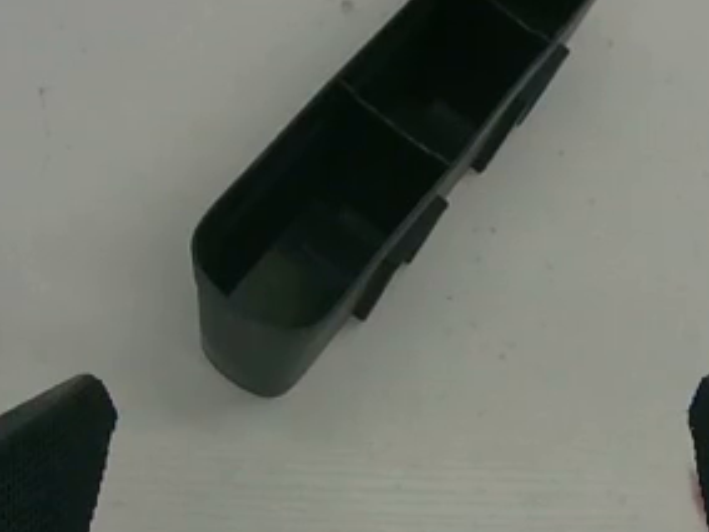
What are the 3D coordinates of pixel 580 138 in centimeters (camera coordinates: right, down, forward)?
(10.9, -6.1, 46.2)

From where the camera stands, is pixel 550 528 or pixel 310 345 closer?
pixel 310 345

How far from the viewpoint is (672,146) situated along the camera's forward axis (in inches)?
18.46

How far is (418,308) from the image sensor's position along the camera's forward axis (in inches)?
16.43

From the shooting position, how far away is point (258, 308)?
40.2 centimetres

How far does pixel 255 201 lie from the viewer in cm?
33.9

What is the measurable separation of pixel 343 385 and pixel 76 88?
6.74 inches

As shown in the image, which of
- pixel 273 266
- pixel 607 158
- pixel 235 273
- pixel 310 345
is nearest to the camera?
pixel 310 345

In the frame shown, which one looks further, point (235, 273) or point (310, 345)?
point (235, 273)

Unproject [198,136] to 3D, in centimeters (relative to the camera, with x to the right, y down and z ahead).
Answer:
(-6.7, -5.6, 43.0)

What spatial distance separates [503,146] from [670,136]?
0.291ft

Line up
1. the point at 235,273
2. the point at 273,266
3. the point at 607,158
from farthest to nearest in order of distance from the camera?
the point at 607,158 → the point at 273,266 → the point at 235,273

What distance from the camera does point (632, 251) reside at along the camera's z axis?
0.444 m

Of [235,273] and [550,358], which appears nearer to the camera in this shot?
[235,273]

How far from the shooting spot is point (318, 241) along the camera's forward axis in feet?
1.360

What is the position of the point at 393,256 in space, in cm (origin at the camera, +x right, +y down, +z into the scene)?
(1.4, -0.3, 34.6)

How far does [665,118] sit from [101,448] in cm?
39.0

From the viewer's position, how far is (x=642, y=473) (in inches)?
16.01

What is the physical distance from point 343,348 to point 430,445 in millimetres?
54

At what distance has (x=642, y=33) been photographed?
49.0cm

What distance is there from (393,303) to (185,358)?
3.49 inches

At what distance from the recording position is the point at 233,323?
0.315m

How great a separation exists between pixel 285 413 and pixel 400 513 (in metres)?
0.060
